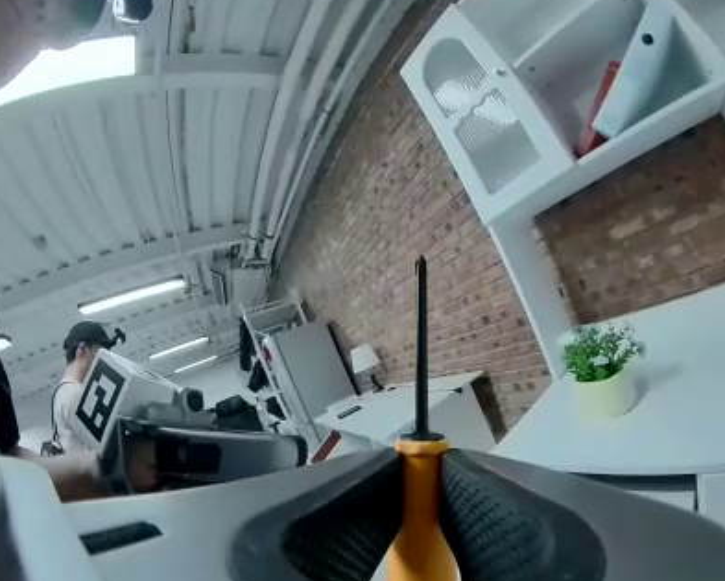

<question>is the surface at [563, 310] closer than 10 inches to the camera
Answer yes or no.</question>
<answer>No.</answer>
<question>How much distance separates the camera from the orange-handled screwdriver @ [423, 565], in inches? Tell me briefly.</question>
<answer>3.3 inches.</answer>
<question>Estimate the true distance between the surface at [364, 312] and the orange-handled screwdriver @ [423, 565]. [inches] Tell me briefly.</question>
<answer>approx 80.1 inches</answer>
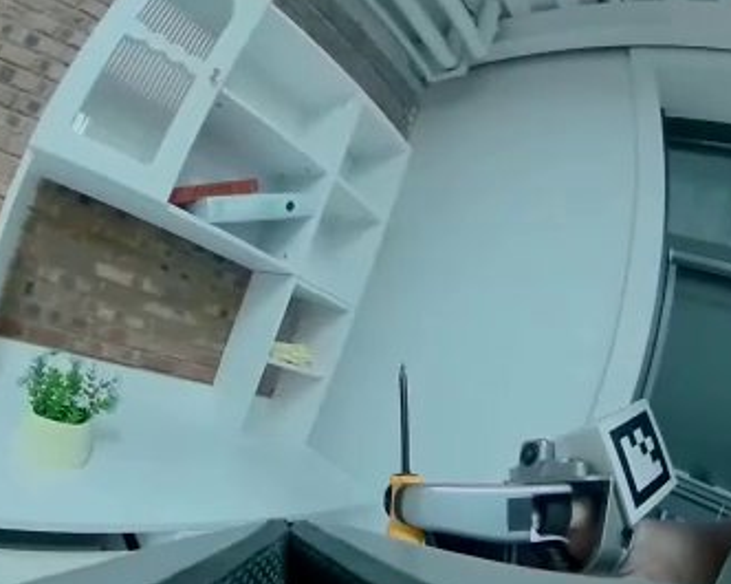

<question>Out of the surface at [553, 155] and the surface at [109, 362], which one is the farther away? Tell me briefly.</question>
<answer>The surface at [553, 155] lies farther out.</answer>
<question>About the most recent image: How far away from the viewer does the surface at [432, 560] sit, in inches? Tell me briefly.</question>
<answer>2.5 inches, roughly.</answer>
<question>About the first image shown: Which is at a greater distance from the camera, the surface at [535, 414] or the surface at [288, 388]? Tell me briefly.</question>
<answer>Farther: the surface at [288, 388]</answer>
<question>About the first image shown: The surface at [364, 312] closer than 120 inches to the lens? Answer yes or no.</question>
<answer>Yes.</answer>
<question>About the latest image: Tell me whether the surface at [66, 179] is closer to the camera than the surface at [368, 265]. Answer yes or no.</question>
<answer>Yes.</answer>
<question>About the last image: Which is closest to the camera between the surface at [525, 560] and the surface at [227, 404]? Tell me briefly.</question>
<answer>Closer: the surface at [525, 560]</answer>
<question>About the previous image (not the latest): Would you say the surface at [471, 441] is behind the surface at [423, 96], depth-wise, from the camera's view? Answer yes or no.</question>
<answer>Yes.</answer>
